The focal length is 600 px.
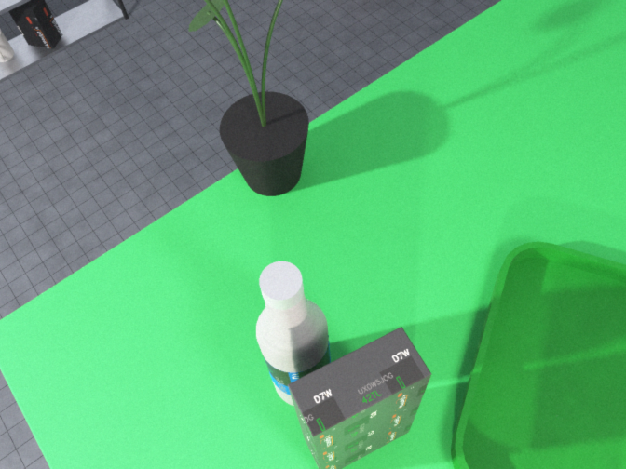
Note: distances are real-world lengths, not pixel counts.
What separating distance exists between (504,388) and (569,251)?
16.4 cm

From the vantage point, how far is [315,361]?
49.9 cm

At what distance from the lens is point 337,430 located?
1.394 ft

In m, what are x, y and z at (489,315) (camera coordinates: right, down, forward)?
(0.178, 0.082, 0.614)

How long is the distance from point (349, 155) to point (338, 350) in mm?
255

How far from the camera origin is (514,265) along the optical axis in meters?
0.666

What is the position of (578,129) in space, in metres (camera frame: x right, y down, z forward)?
(0.330, -0.131, 0.759)

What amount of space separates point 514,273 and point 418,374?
0.286m

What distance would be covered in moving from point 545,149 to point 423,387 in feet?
1.388

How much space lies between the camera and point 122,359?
638 millimetres

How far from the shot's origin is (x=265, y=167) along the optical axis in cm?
66.0

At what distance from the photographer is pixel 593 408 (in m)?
0.586

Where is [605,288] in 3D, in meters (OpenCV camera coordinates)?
(0.311, 0.057, 0.648)

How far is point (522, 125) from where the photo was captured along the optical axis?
0.767m

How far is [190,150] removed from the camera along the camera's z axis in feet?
5.785

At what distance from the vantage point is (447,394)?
0.603 metres
